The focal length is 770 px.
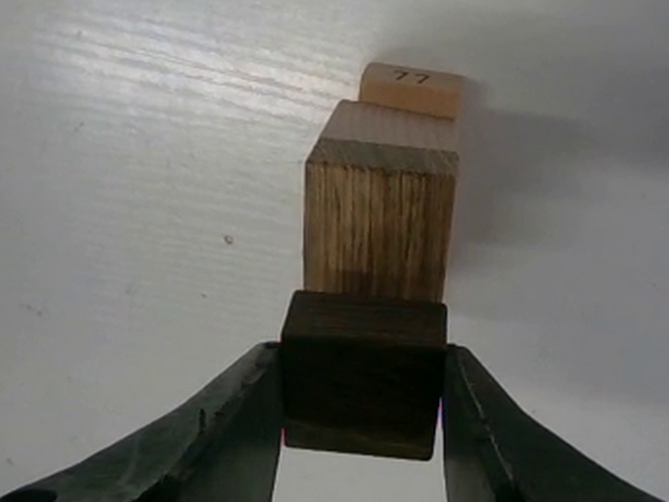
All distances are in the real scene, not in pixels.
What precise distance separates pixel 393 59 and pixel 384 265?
68mm

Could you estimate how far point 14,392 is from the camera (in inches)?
10.93

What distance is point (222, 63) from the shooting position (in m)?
0.20

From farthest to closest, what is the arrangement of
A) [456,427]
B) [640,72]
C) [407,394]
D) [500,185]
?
[500,185] → [640,72] → [407,394] → [456,427]

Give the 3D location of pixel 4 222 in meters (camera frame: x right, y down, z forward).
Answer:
(-0.101, -0.009, 0.243)

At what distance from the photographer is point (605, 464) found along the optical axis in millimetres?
246

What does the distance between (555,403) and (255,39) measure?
142mm

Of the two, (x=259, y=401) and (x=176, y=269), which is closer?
(x=259, y=401)

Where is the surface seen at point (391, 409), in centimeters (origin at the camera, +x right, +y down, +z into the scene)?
(1.1, 3.0, 14.4)

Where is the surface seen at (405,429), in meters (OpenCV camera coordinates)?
(0.014, 0.034, 0.146)

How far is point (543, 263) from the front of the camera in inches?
8.45

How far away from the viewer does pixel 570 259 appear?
0.21m

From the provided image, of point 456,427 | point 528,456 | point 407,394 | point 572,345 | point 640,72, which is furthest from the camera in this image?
point 572,345

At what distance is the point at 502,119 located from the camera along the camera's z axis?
0.647 ft

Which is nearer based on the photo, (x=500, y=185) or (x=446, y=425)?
(x=446, y=425)

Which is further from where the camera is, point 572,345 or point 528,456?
point 572,345

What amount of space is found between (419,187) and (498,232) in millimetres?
74

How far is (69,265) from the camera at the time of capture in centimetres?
24.6

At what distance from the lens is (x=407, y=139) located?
0.16 metres

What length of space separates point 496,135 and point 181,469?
0.14m

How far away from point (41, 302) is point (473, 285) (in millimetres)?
140

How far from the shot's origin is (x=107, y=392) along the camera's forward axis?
0.27 metres

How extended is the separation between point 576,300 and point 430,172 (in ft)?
0.31
